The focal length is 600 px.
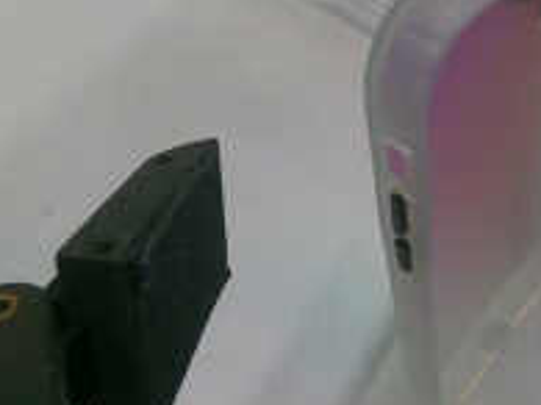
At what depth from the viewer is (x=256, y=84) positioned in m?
0.277

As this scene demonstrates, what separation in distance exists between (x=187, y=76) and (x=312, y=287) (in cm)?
10.9

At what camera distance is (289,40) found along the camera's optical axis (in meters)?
0.296

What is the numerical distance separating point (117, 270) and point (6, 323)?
1.3 cm

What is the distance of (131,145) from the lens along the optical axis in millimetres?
247

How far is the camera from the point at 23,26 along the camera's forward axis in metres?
0.264

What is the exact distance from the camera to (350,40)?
12.04 inches

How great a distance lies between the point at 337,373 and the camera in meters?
0.218

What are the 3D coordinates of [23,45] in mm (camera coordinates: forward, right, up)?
(259, -99, 64)

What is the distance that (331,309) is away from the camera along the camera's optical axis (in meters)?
0.230

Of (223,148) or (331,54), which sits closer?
(223,148)

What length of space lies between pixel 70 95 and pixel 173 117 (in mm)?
40

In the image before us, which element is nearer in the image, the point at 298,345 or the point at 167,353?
the point at 167,353

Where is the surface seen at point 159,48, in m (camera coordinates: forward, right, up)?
(0.274, -0.048, 0.069)

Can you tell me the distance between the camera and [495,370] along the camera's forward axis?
232 mm

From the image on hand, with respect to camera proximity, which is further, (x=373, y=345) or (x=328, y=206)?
(x=328, y=206)

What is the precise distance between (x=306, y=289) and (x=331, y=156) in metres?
0.065
